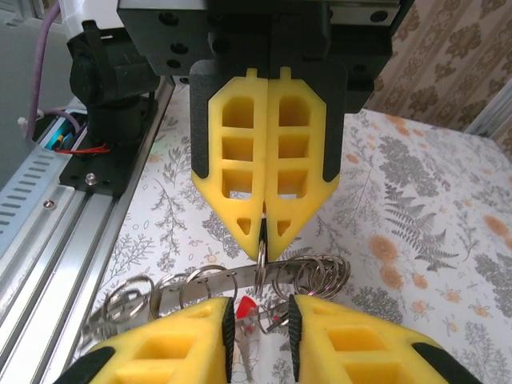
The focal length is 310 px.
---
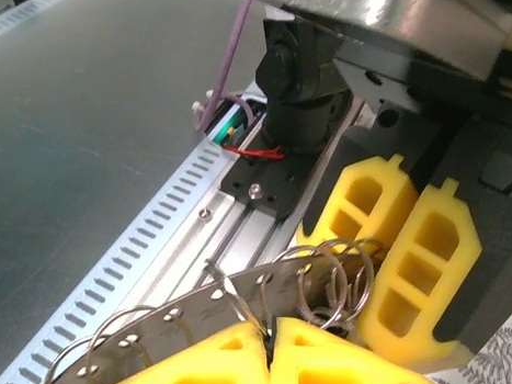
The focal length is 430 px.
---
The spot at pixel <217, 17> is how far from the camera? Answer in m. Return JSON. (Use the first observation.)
{"answer_m": 0.104}
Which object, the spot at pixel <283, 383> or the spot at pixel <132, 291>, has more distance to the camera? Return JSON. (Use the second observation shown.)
{"answer": "spot at pixel <132, 291>"}
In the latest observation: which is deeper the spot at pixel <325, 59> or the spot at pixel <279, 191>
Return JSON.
{"answer": "spot at pixel <279, 191>"}
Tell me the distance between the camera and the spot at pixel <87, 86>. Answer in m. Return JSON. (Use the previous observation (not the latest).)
{"answer_m": 0.315}
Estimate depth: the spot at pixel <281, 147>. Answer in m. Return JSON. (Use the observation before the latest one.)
{"answer_m": 0.108}
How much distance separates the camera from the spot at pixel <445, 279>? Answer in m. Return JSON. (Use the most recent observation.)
{"answer_m": 0.106}
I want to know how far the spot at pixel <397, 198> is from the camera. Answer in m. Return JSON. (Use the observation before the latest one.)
{"answer_m": 0.485}
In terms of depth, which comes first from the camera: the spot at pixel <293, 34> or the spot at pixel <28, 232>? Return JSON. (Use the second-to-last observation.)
{"answer": "spot at pixel <293, 34>"}
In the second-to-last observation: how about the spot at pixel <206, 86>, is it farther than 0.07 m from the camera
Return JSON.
{"answer": true}
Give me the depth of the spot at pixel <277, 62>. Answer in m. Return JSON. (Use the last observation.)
{"answer_m": 0.336}
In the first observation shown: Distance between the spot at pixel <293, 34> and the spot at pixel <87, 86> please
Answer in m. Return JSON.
{"answer_m": 0.288}
